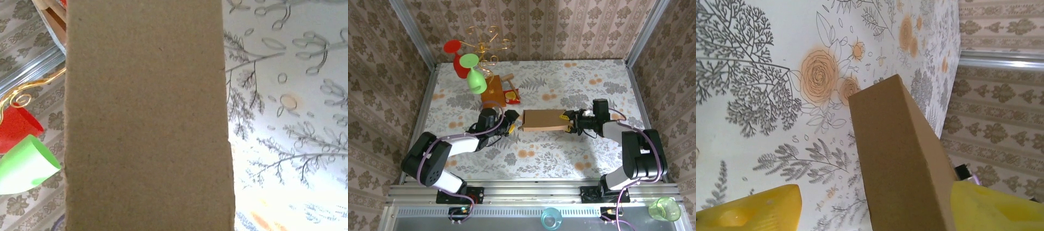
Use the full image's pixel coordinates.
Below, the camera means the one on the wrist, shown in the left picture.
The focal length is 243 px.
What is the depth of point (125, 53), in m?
0.061
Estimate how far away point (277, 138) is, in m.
0.146
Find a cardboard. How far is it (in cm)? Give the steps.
Location: (148, 141)
Endpoints: (66, 147), (230, 147)
Size in the image = 230 - 66 = 164 px
Actual size: about 4.1 cm
Distance = focal length * actual size / size in the image = 243 * 4.1 / 164 = 6.1 cm
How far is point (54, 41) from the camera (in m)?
0.732
